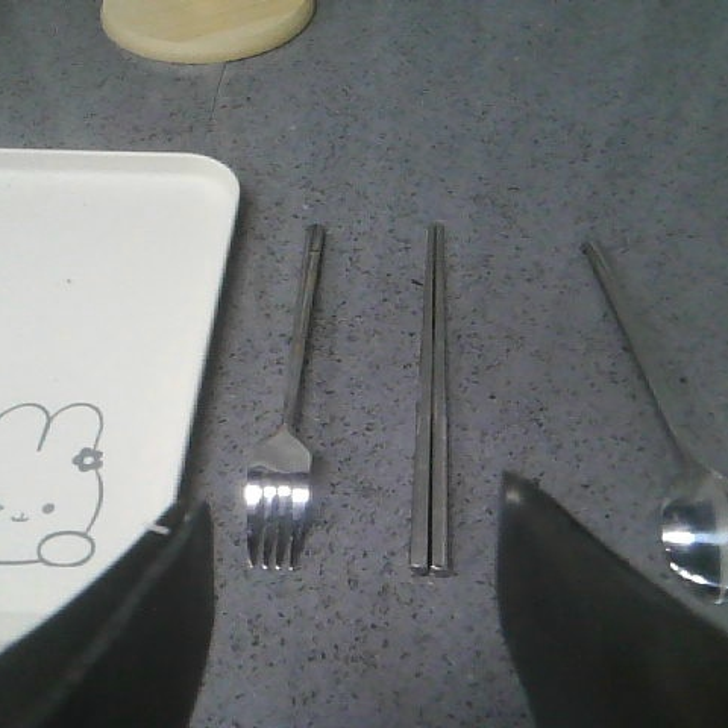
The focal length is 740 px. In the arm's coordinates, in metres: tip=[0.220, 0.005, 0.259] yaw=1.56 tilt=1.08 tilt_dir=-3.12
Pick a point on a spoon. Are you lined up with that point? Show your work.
Spoon: pixel (709, 525)
Where the gripper would land if it went straight down: below the picture
Gap right in the picture ≈ 0.119 m
Gap up in the picture ≈ 0.079 m
Picture right, in the arm's axes = (cos(yaw), sin(yaw)) = (cos(1.56), sin(1.56)) = (0.011, 1.000)
Picture up, in the arm's axes = (-sin(yaw), cos(yaw)) = (-1.000, 0.011)
Move = gap right × picture right + gap up × picture up = 0.119 × (0.011, 1.000) + 0.079 × (-1.000, 0.011) = (-0.078, 0.120) m
Target = tip + move = (0.220, 0.005) + (-0.078, 0.120) = (0.142, 0.125) m
Length of the move = √((-0.078)² + 0.120²) = 0.143 m
Lined up (within 0.02 m)? 0.143 ≥ 0.02, so no
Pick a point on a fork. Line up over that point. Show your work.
Fork: pixel (291, 426)
Where the gripper would land if it went straight down: below the picture
Gap right in the picture ≈ -0.035 m
Gap up in the picture ≈ 0.122 m
Picture right, in the arm's axes = (cos(yaw), sin(yaw)) = (cos(1.56), sin(1.56)) = (0.011, 1.000)
Picture up, in the arm's axes = (-sin(yaw), cos(yaw)) = (-1.000, 0.011)
Move = gap right × picture right + gap up × picture up = -0.035 × (0.011, 1.000) + 0.122 × (-1.000, 0.011) = (-0.122, -0.034) m
Target = tip + move = (0.220, 0.005) + (-0.122, -0.034) = (0.098, -0.029) m
Length of the move = √((-0.122)² + (-0.034)²) = 0.127 m
Already lined up (within 0.02 m)? 0.127 ≥ 0.02, so no
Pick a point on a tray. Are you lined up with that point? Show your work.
Tray: pixel (32, 304)
Where the gripper would land if it went straight down: below the picture
Gap right in the picture ≈ -0.162 m
Gap up in the picture ≈ 0.197 m
Picture right, in the arm's axes = (cos(yaw), sin(yaw)) = (cos(1.56), sin(1.56)) = (0.011, 1.000)
Picture up, in the arm's axes = (-sin(yaw), cos(yaw)) = (-1.000, 0.011)
Move = gap right × picture right + gap up × picture up = -0.162 × (0.011, 1.000) + 0.197 × (-1.000, 0.011) = (-0.199, -0.160) m
Target = tip + move = (0.220, 0.005) + (-0.199, -0.160) = (0.021, -0.155) m
Length of the move = √((-0.199)² + (-0.160)²) = 0.255 m
Lined up (within 0.02 m)? 0.255 ≥ 0.02, so no
